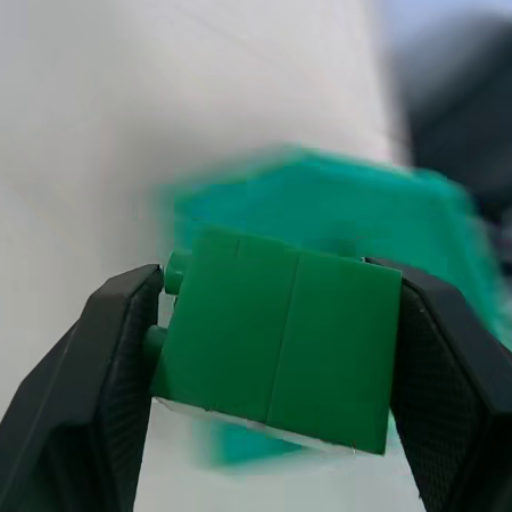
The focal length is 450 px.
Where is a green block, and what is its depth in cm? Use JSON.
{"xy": [281, 340], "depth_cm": 7.9}
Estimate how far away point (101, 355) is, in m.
0.064
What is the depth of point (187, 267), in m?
0.087
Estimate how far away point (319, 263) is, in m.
0.084
